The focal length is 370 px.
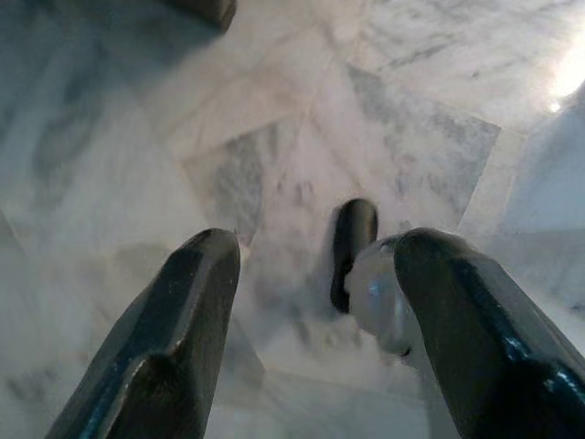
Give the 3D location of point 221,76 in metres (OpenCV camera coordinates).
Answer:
(-0.129, -0.245, 0.638)

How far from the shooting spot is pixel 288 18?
62.8cm

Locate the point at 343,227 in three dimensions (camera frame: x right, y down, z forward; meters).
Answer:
(0.078, 0.014, 0.621)

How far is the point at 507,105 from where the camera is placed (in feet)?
2.05

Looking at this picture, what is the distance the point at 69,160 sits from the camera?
66.2 centimetres

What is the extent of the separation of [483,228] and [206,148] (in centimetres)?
49.8

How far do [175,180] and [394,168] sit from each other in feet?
1.25

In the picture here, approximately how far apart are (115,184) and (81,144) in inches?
3.75

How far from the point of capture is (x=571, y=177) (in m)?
0.63

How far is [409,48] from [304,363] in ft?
1.89

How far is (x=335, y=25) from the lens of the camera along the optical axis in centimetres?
62.6

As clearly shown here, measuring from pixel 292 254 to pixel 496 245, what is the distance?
0.35m

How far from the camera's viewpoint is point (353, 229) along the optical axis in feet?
2.00

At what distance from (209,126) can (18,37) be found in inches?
18.53

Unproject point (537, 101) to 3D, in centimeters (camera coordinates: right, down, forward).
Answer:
(40.7, -19.7, 62.3)

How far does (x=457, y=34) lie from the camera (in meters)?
0.62

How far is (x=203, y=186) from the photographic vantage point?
0.65m

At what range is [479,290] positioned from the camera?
66mm
